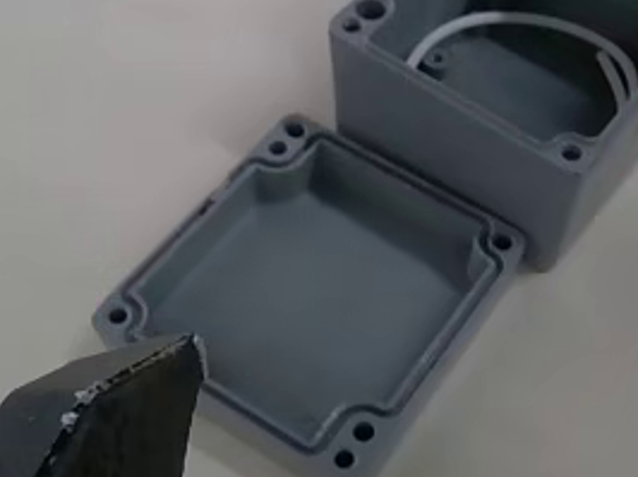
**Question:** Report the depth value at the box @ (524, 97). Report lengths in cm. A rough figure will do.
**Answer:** The depth is 27 centimeters.

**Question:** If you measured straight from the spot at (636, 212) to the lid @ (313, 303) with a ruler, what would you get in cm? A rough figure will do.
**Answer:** Just about 9 centimeters.

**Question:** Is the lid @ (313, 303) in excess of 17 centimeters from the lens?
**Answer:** Yes

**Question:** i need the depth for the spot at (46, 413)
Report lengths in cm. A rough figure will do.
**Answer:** Somewhere near 7 centimeters.

